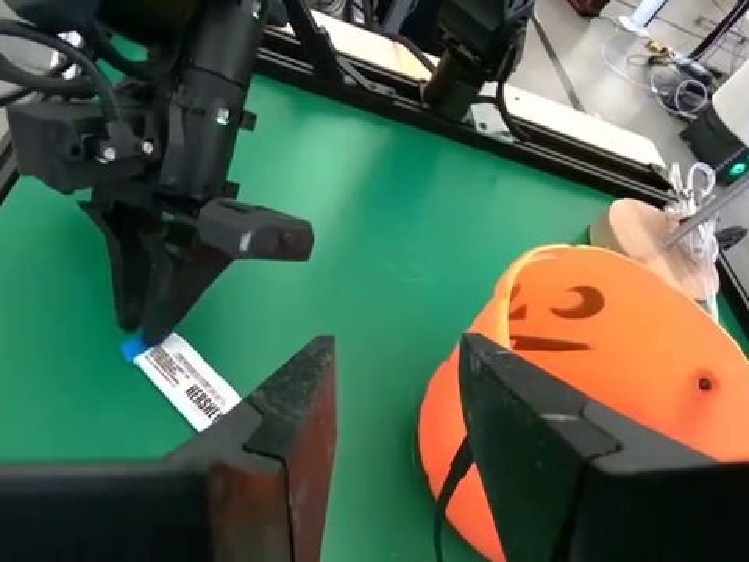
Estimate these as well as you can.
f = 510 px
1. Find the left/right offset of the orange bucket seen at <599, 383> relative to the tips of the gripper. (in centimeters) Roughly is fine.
right by 16 cm
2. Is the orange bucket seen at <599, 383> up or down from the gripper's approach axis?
down
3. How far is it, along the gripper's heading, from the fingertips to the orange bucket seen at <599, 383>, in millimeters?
204 mm
